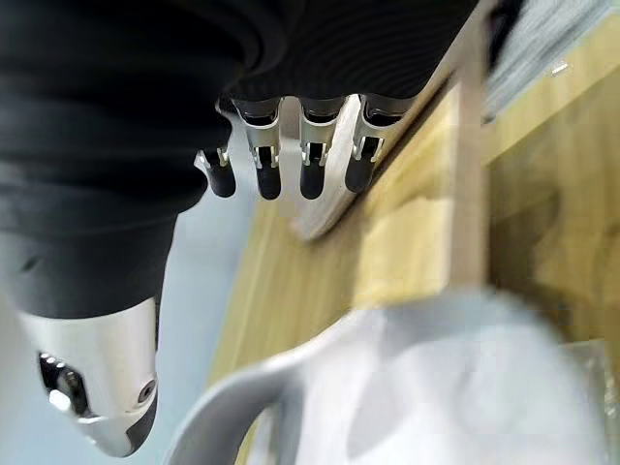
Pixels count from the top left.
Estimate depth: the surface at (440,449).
3.0 inches
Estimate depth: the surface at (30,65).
1.5 inches
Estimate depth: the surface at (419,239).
6.2 inches
